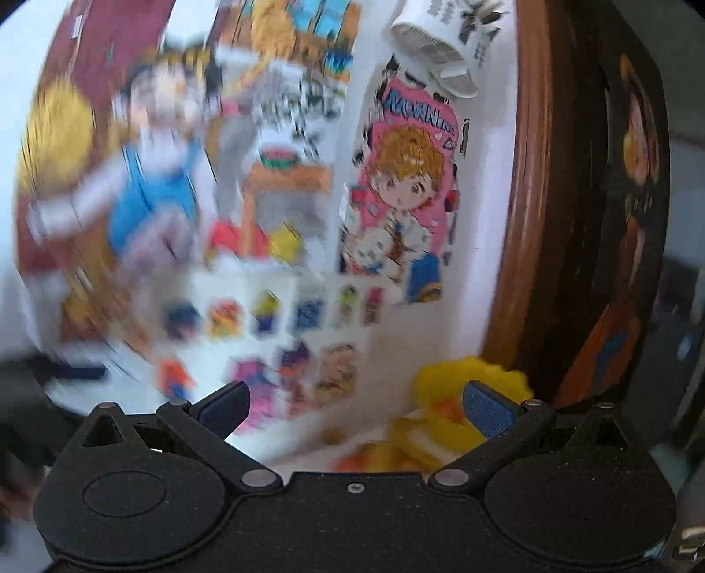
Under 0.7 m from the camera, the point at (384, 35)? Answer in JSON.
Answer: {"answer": true}
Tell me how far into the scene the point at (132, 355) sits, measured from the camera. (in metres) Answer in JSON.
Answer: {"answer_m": 0.297}
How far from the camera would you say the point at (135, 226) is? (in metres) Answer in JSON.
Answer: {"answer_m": 0.267}
